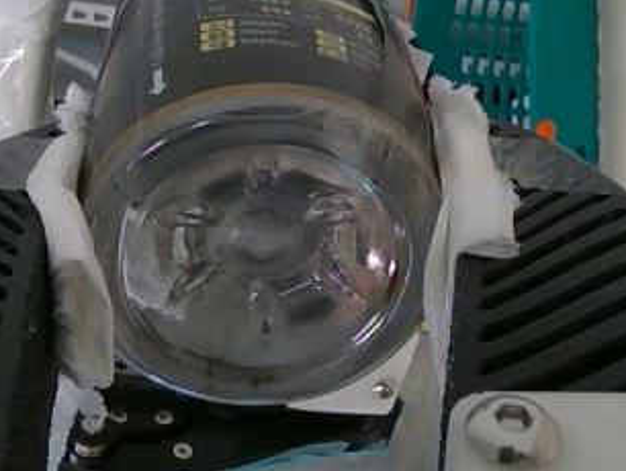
**What's the depth of point (164, 306) in this frame? Roughly is fine.**
The depth at point (164, 306) is 118 mm.

**How far does the teal basket at pixel (559, 56) lie from the point of view of this shot? Roughly is fine.**
Measured from the camera, the teal basket at pixel (559, 56) is 609 mm away.

**How far into the scene is point (295, 170), counting from the camera? Roughly is fine.**
The picture puts point (295, 170) at a depth of 111 mm.

**Compare point (602, 121) with point (350, 304): which one is closer to the camera?**
Of point (602, 121) and point (350, 304), the camera is closer to point (350, 304).

